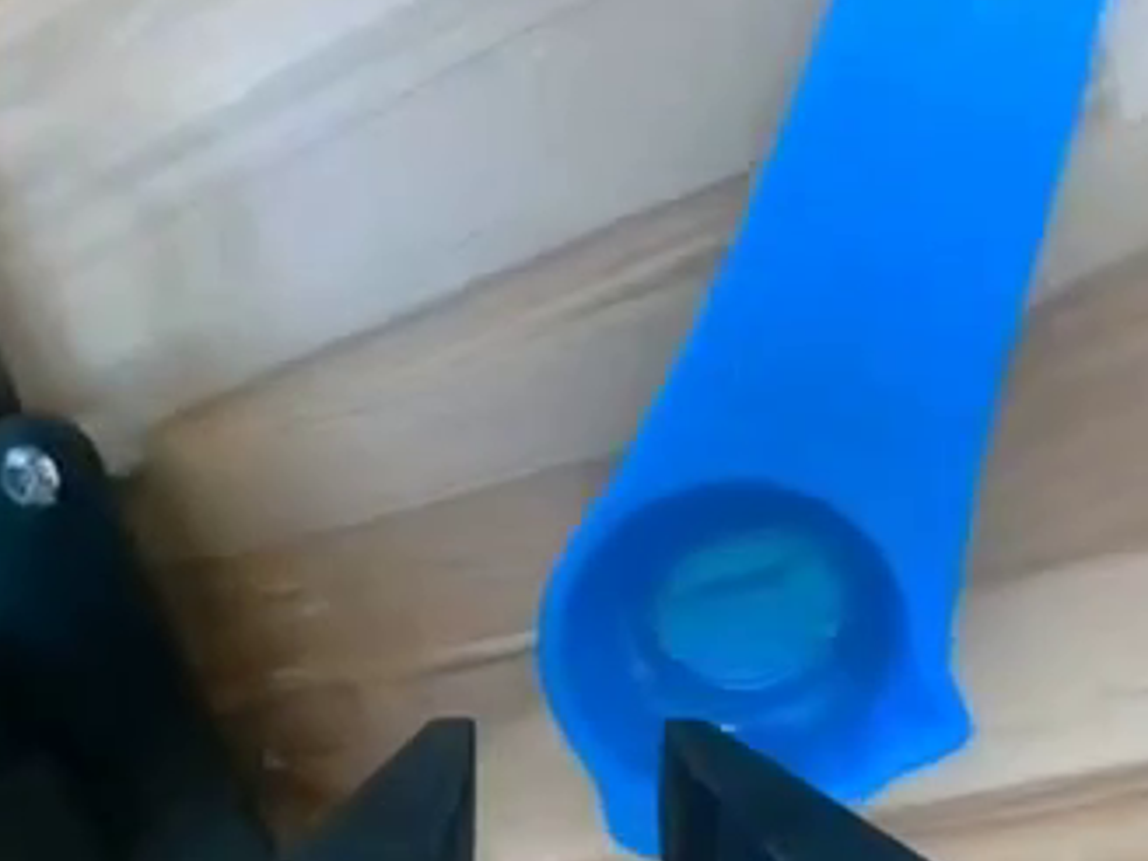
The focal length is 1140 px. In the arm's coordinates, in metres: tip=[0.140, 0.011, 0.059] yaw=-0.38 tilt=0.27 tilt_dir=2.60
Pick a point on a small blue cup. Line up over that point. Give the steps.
Small blue cup: pixel (768, 621)
Where the gripper would land: (652, 604)
Offset right in the image ≈ 0.016 m
Offset up in the image ≈ -0.001 m
Image right, in the arm's axes = (cos(yaw), sin(yaw)) = (cos(-0.38), sin(-0.38)) = (0.929, -0.371)
Image up, in the arm's axes = (-sin(yaw), cos(yaw)) = (0.371, 0.929)
Move = offset right * image right + offset up * image up = 0.016 * (0.929, -0.371) + (-0.001) * (0.371, 0.929) = (0.014, -0.007) m
Goal = tip + move = (0.140, 0.011) + (0.014, -0.007) = (0.154, 0.004) m
Length of the move = sqrt(0.014^2 + (-0.007)^2) = 0.016 m
Lined up before moving (within 0.02 m)? 0.016 < 0.02, so yes
